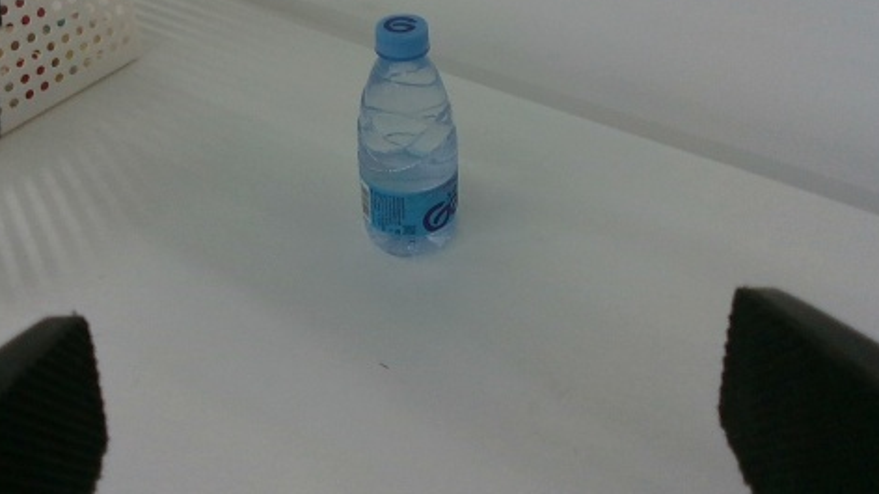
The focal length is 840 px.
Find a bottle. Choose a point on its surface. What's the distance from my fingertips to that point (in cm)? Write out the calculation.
Where the fingertips would meet: pixel (420, 390), depth ~ 11.9 cm
Bottle: pixel (405, 120), depth ~ 52.0 cm
Ahead = object depth - fingertip depth = 52.0 - 11.9 = 40.1 cm
Right of the fingertips ~ 1.6 cm
Down from the fingertips ~ -5.8 cm
Total distance = sqrt(ahead**2 + right**2 + down**2) = sqrt(40.1**2 + 1.6**2 + (-5.8)**2) = 40.5 cm
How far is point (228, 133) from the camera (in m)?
0.701
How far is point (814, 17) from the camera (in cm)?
58.4
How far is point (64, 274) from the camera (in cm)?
57.0
